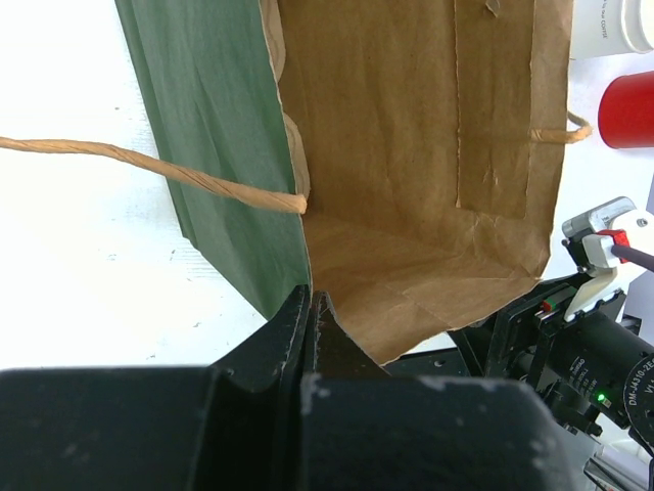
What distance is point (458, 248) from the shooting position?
22.4 cm

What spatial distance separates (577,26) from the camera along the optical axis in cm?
46.1

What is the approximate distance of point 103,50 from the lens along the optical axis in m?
0.33

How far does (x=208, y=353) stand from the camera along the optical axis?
1.376 feet

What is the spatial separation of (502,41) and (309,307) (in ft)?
0.50

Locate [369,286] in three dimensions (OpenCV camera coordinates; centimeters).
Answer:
(2.4, 2.0, 21.7)

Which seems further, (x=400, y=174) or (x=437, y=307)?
(x=400, y=174)

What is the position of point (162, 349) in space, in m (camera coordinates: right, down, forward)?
(-0.162, 0.099, 0.399)

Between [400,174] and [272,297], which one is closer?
[272,297]

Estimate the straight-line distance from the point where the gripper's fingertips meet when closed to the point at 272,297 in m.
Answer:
0.03

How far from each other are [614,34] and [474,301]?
42.5 cm

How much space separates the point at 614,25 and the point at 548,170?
382mm

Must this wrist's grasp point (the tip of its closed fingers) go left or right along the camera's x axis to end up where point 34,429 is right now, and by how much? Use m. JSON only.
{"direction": "left", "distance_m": 0.017}

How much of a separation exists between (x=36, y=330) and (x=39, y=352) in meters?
0.02

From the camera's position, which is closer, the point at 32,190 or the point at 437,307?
the point at 437,307

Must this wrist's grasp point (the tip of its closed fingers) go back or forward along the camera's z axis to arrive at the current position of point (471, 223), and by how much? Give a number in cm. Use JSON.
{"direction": "forward", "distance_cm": 6.6}

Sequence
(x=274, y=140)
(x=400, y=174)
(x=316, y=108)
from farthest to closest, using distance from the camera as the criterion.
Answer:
(x=316, y=108), (x=400, y=174), (x=274, y=140)

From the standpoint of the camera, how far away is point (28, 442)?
0.03 meters

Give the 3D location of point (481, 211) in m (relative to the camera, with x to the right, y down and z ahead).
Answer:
(0.082, -0.020, 0.209)

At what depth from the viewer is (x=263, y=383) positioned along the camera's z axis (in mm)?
66

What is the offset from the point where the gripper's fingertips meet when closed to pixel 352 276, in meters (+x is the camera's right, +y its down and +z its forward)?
(0.021, -0.002, 0.085)

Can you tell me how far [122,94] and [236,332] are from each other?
0.821 ft

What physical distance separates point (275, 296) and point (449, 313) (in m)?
0.08

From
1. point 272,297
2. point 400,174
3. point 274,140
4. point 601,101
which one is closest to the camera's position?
point 274,140

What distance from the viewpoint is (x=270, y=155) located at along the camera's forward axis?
13.8 cm

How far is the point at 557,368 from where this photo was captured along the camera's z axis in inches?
11.42

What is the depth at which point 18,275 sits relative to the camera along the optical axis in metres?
0.34
